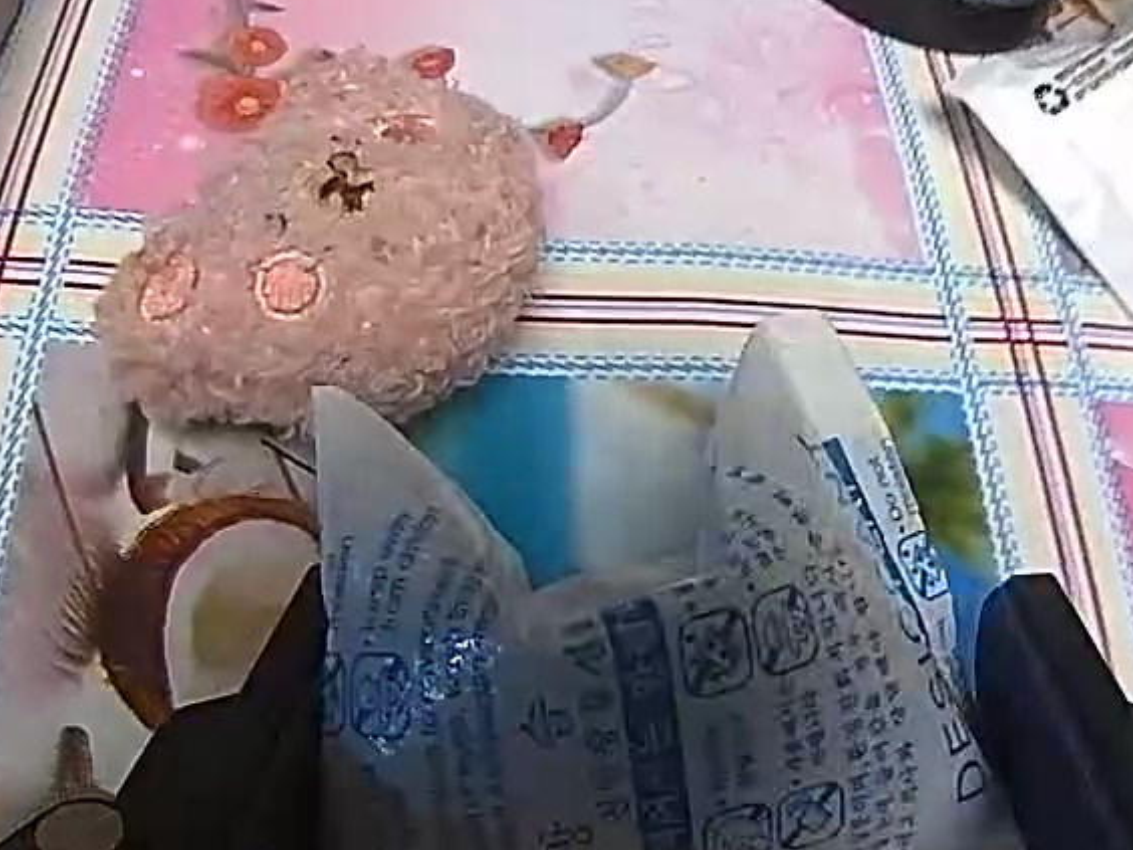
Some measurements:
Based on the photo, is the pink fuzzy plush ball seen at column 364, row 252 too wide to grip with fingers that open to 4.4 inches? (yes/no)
no
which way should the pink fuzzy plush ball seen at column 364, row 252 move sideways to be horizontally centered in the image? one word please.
right
